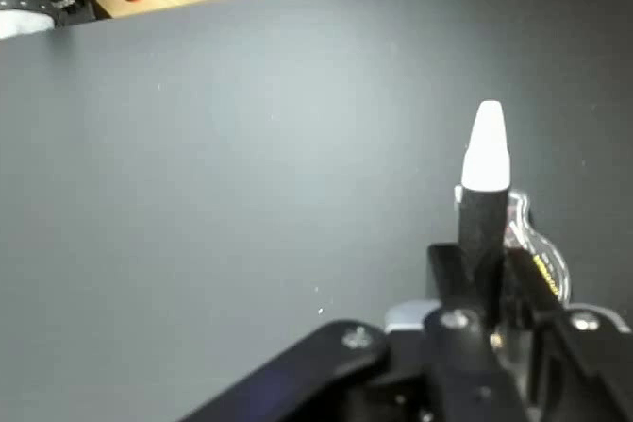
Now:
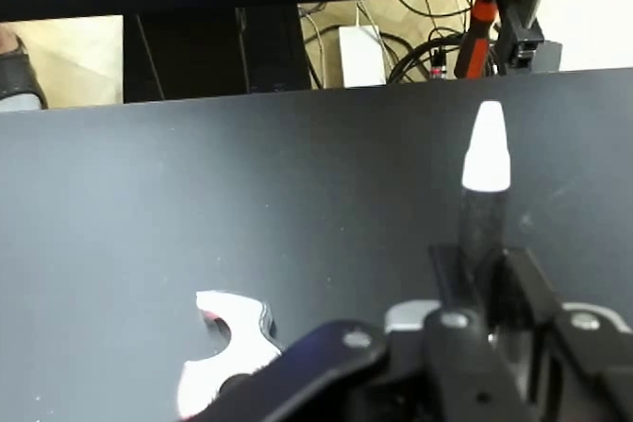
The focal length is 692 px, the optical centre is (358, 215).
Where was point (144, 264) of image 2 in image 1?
[391, 153]
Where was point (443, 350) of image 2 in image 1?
on the gripper
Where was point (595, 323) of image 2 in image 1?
on the gripper
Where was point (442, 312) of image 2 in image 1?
on the gripper
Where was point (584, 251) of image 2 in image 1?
out of view
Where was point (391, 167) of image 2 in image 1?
out of view
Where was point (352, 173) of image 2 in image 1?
[596, 38]
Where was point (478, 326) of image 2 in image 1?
on the gripper
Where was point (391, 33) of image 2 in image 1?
out of view
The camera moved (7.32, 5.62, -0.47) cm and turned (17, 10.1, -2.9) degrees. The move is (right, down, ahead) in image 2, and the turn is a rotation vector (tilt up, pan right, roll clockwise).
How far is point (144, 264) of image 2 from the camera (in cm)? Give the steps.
Same point in image 1: (391, 153)
Lens distortion: small
Corrected for the turn = (391, 153) rotated by (-17, -10.1, 2.9) degrees = (265, 360)
Parallax in x = 265 - 144 = 121 px
Pixels from centre = 265 - 358 = -93 px
Depth = (focal length * move right - pixels from centre * move ahead) / parallax = (692 * 7.32 - (-93) * (-0.47)) / 121 = (5065.44 - 43.71) / 121 = 5021.73 / 121 = 41.5 cm
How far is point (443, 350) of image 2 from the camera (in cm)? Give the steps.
Same point in image 1: it moves with the camera, so can't triangulate
Depth by eye ≈ 11.8 cm
